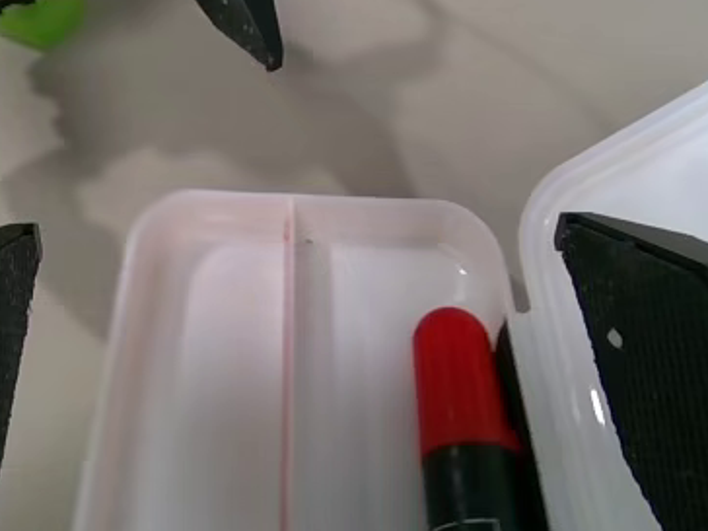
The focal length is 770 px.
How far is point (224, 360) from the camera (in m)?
0.187
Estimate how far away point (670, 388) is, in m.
0.078
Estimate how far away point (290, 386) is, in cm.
18.0
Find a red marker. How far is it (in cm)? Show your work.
Pixel: (469, 444)
Edge pixels: (425, 487), (520, 473)
Size in pixels = √((520 − 425)² + (487 − 473)²) = 96 px
Real size ≈ 1.8 cm
Distance from the camera = focal length × real size ÷ size in pixels = 770 × 1.8 ÷ 96 = 14.4 cm
